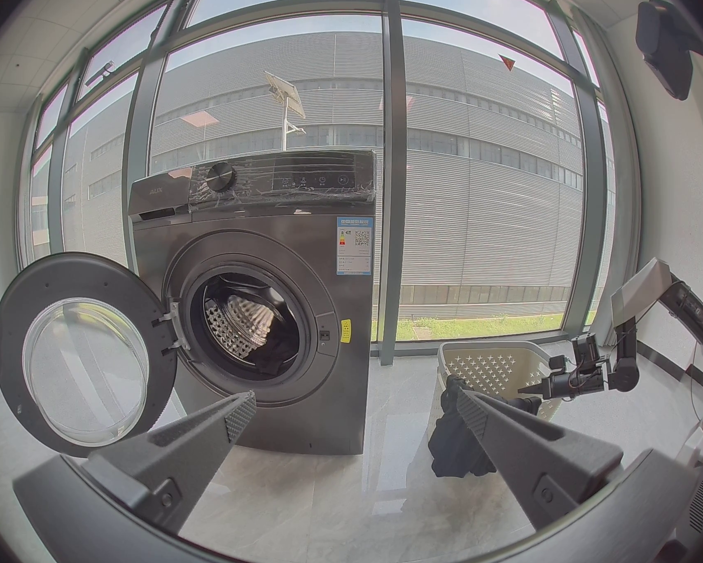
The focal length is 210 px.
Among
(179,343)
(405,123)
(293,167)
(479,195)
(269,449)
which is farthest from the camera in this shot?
(479,195)

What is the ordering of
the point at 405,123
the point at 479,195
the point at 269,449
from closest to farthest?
the point at 269,449
the point at 405,123
the point at 479,195

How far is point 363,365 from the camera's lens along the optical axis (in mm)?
471

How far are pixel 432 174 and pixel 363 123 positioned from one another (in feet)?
1.34

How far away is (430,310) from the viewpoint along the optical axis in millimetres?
1128

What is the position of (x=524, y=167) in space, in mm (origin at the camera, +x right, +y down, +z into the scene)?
(956, -636, 904)

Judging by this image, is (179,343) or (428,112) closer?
(179,343)

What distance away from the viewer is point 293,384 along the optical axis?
1.603 ft

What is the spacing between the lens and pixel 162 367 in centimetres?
38.9

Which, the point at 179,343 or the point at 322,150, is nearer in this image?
the point at 322,150

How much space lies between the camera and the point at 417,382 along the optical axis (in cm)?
93.7

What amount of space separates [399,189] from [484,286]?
2.393 ft

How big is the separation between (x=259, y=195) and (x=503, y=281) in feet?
4.23

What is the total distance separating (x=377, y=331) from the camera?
45.43 inches

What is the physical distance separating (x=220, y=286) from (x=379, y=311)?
0.79m

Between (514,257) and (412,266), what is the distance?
2.073 ft

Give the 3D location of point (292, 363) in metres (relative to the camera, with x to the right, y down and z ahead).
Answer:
(-0.144, 0.197, 0.488)

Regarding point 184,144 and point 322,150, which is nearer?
point 322,150

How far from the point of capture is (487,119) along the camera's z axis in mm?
833

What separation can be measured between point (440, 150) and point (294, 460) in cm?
139.1

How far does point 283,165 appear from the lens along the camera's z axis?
1.181 feet

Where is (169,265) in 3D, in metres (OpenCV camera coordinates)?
(-0.423, -0.041, 0.406)

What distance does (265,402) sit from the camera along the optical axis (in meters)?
0.50
